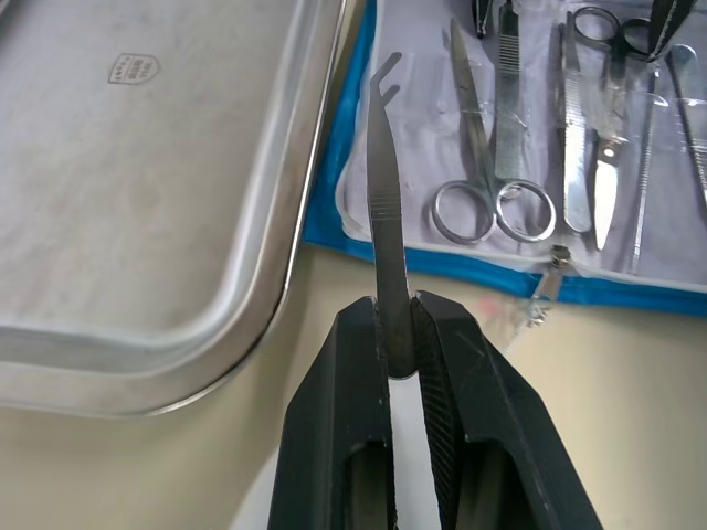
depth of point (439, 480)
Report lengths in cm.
Looks like 7.0 cm.
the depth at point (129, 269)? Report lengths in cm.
Approximately 15.3 cm.
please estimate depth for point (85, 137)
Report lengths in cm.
I'd estimate 18.0 cm.
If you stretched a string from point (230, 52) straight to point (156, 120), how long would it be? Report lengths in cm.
About 4.6 cm, straight-line.
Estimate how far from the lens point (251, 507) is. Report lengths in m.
Somewhere near 0.121 m.
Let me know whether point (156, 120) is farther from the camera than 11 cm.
Yes.
